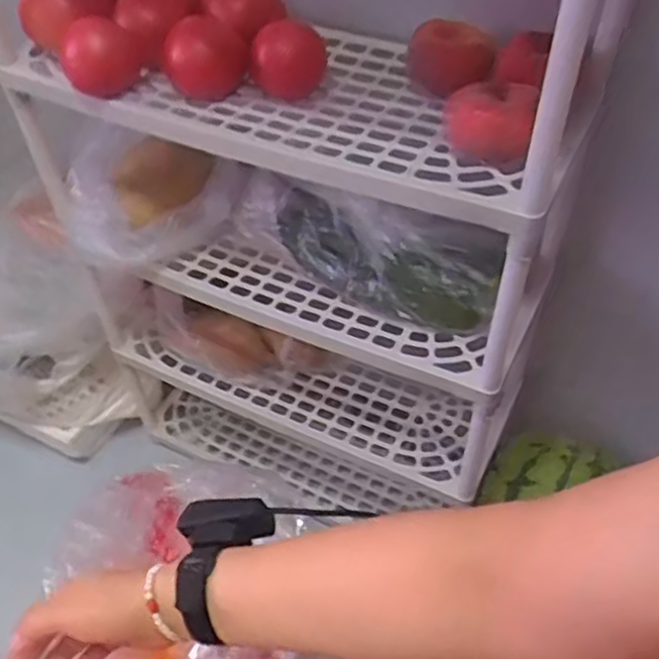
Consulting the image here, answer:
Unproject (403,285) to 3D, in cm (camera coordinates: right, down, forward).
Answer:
(7.3, -4.4, 70.3)

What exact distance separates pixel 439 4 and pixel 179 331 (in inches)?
18.79

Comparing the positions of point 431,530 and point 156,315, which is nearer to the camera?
point 431,530

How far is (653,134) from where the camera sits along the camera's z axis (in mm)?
727

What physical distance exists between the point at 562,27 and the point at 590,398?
28.73 inches

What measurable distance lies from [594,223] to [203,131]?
19.66 inches

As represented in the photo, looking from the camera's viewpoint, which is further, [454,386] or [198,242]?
[198,242]

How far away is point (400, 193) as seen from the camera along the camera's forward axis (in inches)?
21.36

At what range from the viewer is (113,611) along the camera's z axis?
0.502m

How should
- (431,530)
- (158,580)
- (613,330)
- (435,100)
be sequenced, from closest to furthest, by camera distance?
(431,530)
(158,580)
(435,100)
(613,330)

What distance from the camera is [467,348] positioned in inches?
27.39

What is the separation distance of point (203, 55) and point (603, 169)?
43.6 cm

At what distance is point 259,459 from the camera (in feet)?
3.605

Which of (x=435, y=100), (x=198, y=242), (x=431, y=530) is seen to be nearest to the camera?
(x=431, y=530)

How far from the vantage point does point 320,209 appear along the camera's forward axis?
0.756 metres

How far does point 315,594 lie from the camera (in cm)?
45.2

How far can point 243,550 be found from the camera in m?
0.504

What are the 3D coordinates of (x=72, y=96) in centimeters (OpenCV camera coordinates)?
(-23.0, -20.8, 63.7)

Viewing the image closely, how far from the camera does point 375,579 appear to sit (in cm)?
43.3

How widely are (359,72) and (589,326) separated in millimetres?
545

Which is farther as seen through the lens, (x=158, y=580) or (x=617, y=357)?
(x=617, y=357)

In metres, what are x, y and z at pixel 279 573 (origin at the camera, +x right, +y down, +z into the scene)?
(-0.033, 0.161, 0.469)

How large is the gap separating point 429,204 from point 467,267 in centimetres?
17.9
